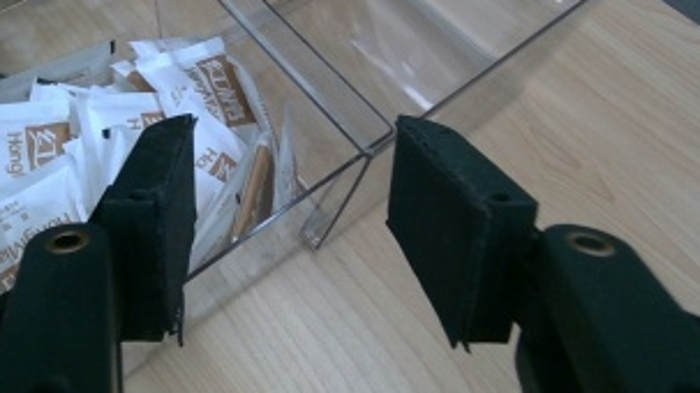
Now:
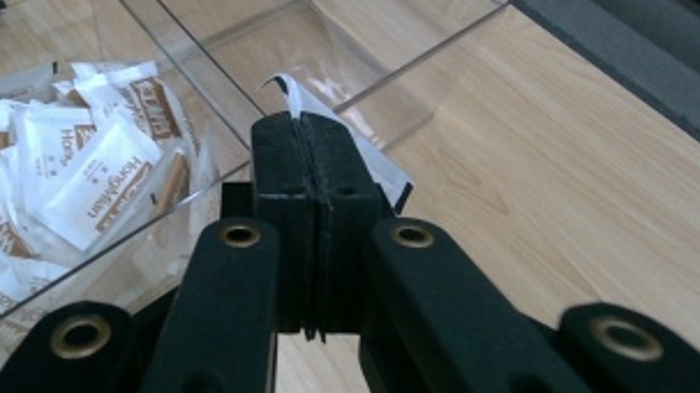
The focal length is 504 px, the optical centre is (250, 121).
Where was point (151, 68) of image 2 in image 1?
[218, 45]
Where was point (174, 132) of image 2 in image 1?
[249, 118]
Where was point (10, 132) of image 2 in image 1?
[71, 123]
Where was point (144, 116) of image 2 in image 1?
[215, 101]
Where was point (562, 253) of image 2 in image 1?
[678, 244]
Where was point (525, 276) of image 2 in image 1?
hidden
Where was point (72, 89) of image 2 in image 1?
[133, 70]
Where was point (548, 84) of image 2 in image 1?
[650, 51]
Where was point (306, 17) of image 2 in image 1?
out of view
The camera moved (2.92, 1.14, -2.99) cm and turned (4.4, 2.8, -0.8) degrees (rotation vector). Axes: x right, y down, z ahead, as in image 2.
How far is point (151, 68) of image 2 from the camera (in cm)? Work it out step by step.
In image 1: (218, 45)
Lens distortion: small
Corrected for the turn = (218, 45) rotated by (-4.4, -2.8, 0.8) degrees = (194, 83)
Shift in x = 194 - 151 = 43 px
Pixels from centre = 194 - 250 = -56 px
Depth = (focal length × move right - pixels from centre × move ahead) / shift = (504 × 2.92 - (-56) × (-2.99)) / 43 = (1471.68 - 167.44) / 43 = 1304.24 / 43 = 30.3 cm
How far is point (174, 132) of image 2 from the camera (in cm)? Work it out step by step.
In image 1: (249, 118)
Lens distortion: small
Corrected for the turn = (249, 118) rotated by (-4.4, -2.8, 0.8) degrees = (224, 157)
Shift in x = 224 - 174 = 50 px
Pixels from centre = 224 - 250 = -26 px
Depth = (focal length × move right - pixels from centre × move ahead) / shift = (504 × 2.92 - (-26) × (-2.99)) / 50 = (1471.68 - 77.74) / 50 = 1393.94 / 50 = 27.9 cm
